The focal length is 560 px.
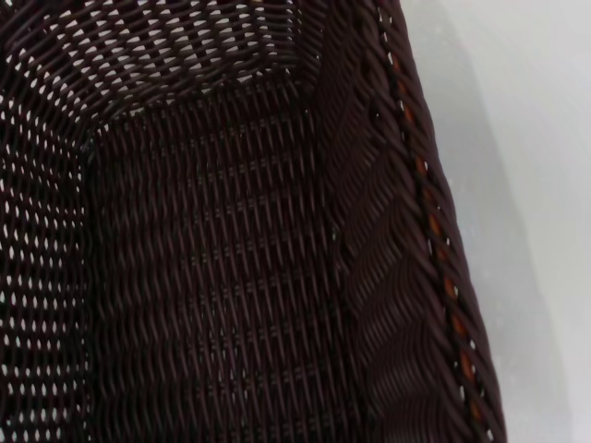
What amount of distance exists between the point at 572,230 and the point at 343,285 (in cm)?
12.0

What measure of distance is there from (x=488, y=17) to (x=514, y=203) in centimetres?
11.0

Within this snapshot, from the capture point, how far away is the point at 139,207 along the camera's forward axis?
34.4 cm

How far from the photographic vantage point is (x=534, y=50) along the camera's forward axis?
310mm

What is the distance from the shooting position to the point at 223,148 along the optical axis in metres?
0.34

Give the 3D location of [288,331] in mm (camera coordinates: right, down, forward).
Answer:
(-7, 60, 309)

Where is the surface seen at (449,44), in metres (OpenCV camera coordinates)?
(0.084, -0.102, 0.322)

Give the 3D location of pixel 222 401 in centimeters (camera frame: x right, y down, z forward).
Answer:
(-4.3, 9.7, 30.5)

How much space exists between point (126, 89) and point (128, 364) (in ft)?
0.54

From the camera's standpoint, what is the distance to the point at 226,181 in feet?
1.11

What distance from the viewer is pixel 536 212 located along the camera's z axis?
29.1 centimetres

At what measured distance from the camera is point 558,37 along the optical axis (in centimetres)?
30.8

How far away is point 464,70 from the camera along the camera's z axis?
0.32m

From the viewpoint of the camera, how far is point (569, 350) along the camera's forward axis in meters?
0.28

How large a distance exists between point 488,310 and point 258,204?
140mm

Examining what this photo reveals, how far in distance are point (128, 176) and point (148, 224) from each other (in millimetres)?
35

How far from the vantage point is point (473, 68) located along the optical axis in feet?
1.03

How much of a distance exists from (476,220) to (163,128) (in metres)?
0.20
